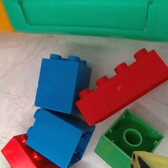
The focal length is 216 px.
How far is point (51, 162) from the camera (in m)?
0.174
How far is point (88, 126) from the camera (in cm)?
17.0
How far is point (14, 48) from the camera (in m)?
0.222
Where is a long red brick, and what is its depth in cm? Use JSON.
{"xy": [124, 86], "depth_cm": 14.1}
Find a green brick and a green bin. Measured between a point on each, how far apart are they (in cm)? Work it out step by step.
Green brick: pixel (129, 141), depth: about 15.5 cm
Green bin: pixel (96, 9), depth: about 14.2 cm
Difference in the image plane: about 9.4 cm
Depth difference = 15.5 - 14.2 = 1.3 cm
Straight-line distance = sqrt(difference in the image plane^2 + depth difference^2) = sqrt(9.4^2 + 1.3^2) = 9.5 cm
